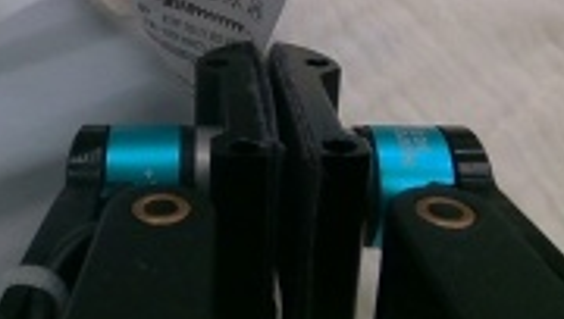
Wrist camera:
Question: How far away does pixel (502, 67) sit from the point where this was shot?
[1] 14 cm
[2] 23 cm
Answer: 1

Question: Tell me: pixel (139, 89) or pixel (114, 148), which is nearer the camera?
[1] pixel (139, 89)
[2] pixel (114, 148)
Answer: 2

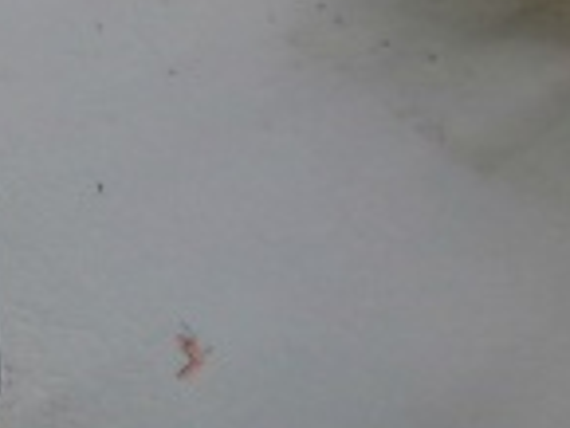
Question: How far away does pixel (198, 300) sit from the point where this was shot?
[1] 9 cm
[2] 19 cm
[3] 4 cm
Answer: 2

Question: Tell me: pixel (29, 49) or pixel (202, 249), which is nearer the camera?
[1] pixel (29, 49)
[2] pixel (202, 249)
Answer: 2

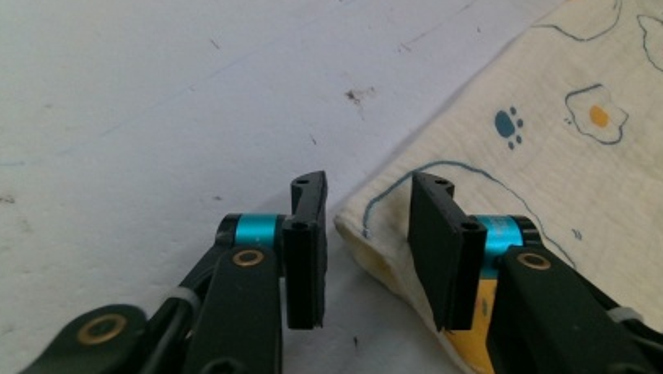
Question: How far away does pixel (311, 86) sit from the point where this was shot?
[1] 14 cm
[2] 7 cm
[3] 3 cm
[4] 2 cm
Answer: 1

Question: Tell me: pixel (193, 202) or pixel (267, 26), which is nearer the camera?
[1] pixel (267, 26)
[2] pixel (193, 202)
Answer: 2

